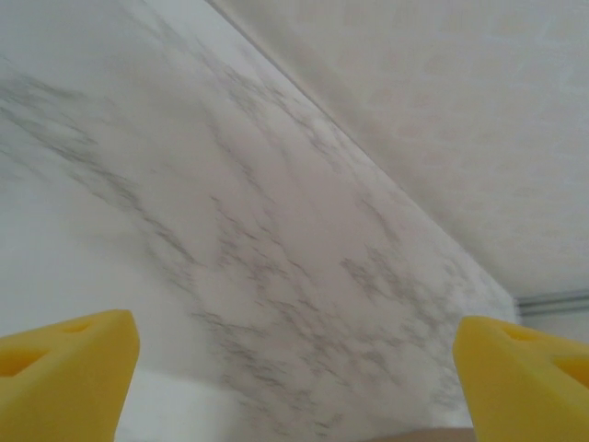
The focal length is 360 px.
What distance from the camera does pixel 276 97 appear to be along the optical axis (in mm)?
369

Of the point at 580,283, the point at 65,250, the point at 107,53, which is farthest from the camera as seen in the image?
the point at 580,283

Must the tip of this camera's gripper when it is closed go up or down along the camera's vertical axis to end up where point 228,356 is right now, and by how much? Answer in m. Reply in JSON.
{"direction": "down", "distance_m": 0.064}

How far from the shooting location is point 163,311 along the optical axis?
22.3cm

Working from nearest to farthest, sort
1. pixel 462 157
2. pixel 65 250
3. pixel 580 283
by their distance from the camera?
1. pixel 65 250
2. pixel 462 157
3. pixel 580 283

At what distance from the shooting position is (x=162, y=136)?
25.9cm

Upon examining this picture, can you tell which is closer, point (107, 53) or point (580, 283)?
point (107, 53)

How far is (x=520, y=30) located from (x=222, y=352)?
0.382m

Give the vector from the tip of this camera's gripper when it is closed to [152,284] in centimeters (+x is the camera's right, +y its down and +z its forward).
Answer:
(-8.9, 1.0, 12.8)

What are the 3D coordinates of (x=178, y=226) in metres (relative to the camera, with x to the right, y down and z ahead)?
(-0.079, 0.005, 0.247)

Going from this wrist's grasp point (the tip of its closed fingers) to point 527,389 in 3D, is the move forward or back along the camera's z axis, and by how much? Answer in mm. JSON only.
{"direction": "back", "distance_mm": 29}

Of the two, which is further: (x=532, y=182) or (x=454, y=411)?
(x=532, y=182)

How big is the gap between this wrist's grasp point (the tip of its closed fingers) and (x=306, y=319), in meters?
0.219

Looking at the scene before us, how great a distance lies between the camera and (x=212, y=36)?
327 millimetres

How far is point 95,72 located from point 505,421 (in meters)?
0.277

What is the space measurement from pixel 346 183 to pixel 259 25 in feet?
0.634

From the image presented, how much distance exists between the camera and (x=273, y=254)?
303mm

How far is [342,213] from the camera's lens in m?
0.392

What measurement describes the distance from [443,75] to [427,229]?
233 mm

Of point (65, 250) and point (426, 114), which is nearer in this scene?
point (65, 250)

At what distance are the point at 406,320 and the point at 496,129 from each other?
25.3cm

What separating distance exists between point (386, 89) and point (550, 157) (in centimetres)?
23.0

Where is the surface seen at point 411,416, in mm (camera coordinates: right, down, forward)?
(124, 207, 374)

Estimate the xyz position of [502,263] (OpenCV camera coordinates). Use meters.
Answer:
(0.399, 0.084, 0.681)

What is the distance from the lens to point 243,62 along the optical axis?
34.8 cm

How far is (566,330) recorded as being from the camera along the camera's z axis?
2.362 feet

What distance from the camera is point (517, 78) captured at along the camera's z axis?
0.371m
